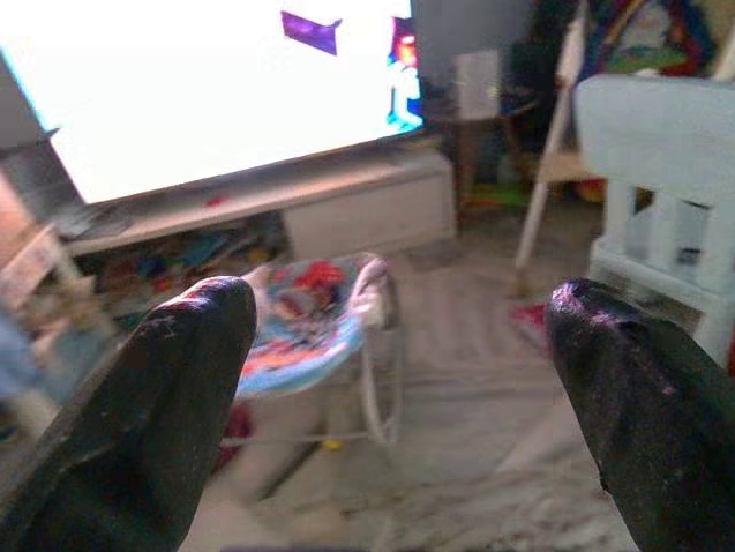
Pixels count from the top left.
The surface at (700, 332) closer than the surface at (605, 17)? Format: JSON
Answer: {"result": true}
Work out how far the surface at (677, 522) is from the camera's viewpoint. Measure in cm. Format: JSON
Answer: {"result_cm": 6.3}
Say the depth of the surface at (178, 328). Measure in cm. Format: JSON
Answer: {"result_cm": 7.3}
the depth at the surface at (332, 434) (cm)? Format: JSON
Answer: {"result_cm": 104.8}
Camera-to-surface at (516, 352) range (cm)? Format: JSON
Answer: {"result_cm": 113.6}
